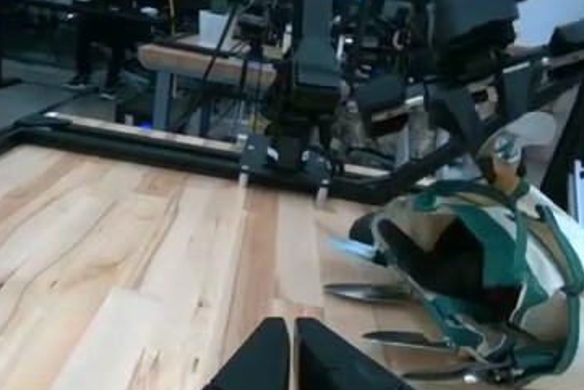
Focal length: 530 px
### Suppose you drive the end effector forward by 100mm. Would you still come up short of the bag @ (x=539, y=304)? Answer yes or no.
yes

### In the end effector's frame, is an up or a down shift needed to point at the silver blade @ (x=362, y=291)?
down

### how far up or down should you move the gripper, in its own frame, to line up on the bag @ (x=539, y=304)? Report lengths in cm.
down 10

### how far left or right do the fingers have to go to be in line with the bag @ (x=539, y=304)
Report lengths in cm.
right 19

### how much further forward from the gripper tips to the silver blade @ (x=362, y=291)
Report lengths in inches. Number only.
15

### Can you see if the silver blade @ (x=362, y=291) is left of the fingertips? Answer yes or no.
no

